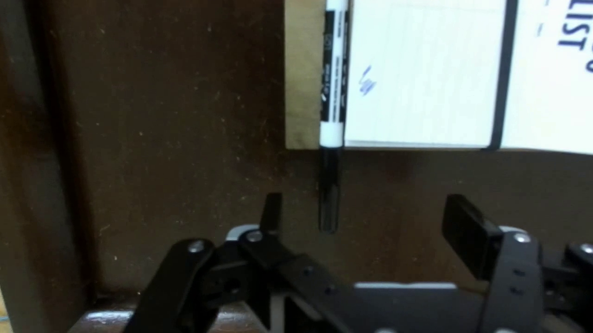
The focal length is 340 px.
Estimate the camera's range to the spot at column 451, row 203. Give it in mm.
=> The depth is 156 millimeters.
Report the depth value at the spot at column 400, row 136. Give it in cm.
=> Approximately 16.2 centimeters.
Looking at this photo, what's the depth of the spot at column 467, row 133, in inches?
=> Maybe 6.4 inches.
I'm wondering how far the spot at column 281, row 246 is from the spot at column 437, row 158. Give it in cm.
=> Somewhere around 11.6 centimeters.
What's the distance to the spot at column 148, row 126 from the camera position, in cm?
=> About 17.9 centimeters.
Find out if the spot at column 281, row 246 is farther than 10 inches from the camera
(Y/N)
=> N
